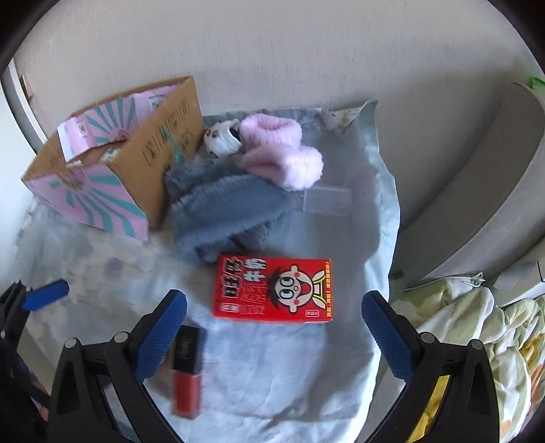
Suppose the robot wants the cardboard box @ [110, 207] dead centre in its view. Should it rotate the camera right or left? left
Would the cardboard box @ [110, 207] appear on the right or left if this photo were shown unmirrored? left
